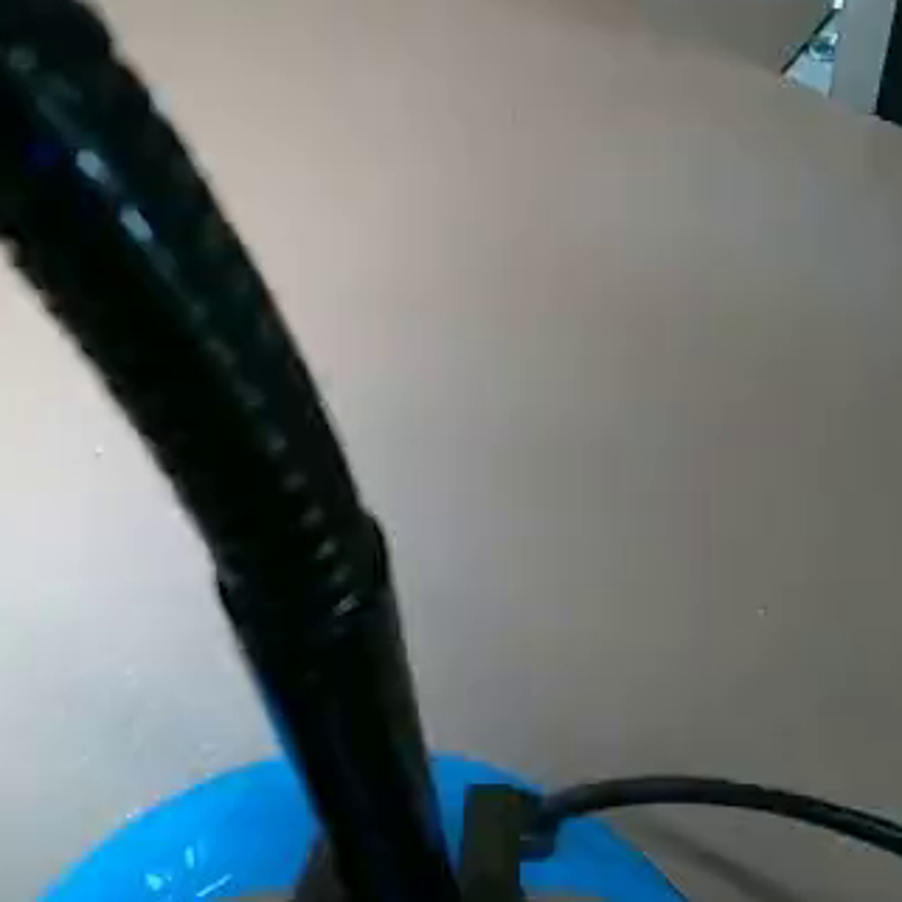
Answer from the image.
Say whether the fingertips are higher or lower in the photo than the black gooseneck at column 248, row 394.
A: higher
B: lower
B

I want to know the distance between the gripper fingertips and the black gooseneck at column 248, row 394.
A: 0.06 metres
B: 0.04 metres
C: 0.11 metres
C

